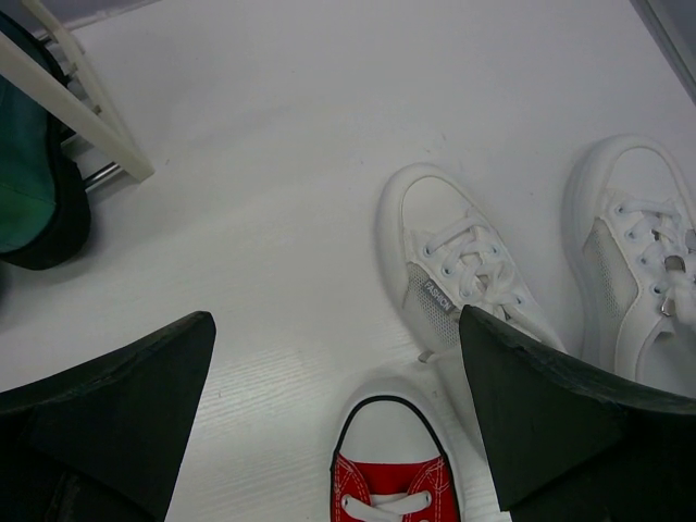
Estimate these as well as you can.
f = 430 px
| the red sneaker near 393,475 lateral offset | right by 3.2 cm |
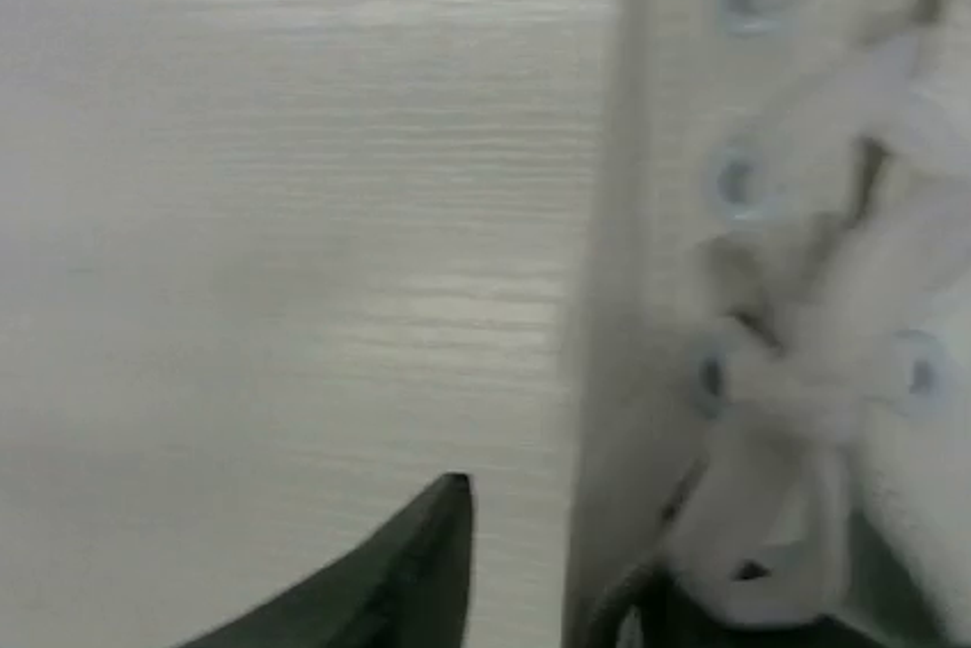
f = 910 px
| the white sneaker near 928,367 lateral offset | right by 4.8 cm |
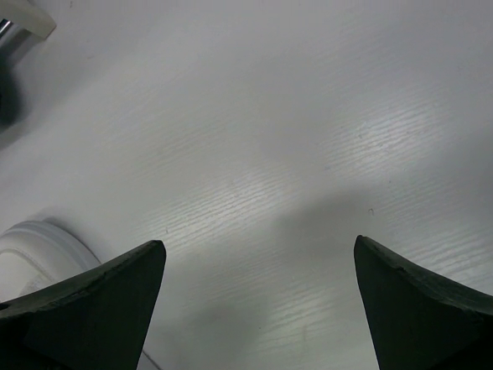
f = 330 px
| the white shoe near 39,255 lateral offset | left by 20.8 cm |
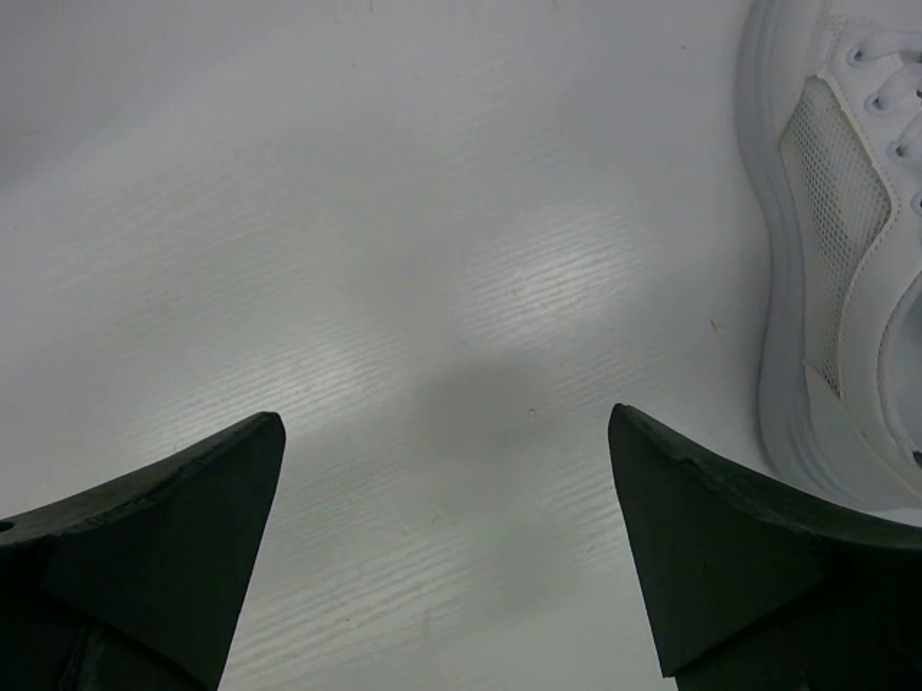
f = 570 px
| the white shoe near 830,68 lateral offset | right by 13.8 cm |
